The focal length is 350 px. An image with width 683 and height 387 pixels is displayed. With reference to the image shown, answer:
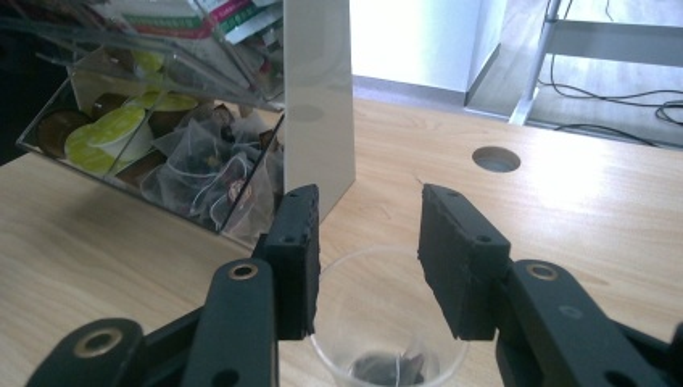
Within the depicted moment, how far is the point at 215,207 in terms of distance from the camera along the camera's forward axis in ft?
0.832

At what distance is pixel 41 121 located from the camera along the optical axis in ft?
1.065

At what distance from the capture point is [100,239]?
1.072 feet

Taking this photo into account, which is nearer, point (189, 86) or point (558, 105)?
point (189, 86)

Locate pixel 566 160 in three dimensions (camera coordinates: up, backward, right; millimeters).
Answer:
(35, -372, 241)

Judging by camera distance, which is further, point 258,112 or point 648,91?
point 648,91

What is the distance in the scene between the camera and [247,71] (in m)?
0.209

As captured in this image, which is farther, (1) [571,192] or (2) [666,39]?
(2) [666,39]

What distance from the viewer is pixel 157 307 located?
26.7 cm

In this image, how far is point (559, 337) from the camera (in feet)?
0.182

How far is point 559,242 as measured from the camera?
28.9 cm

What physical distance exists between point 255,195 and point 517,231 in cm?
22.2

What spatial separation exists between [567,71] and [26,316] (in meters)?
2.437

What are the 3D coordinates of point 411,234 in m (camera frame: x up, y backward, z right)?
(-0.037, -0.308, 0.062)

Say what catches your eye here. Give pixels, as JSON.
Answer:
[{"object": "dark tea bag", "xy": [392, 368]}, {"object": "small clear cup", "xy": [387, 331]}]

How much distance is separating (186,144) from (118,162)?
57 mm

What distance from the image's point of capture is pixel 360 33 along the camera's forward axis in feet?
5.994

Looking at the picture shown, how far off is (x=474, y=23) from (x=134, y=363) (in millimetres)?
1813
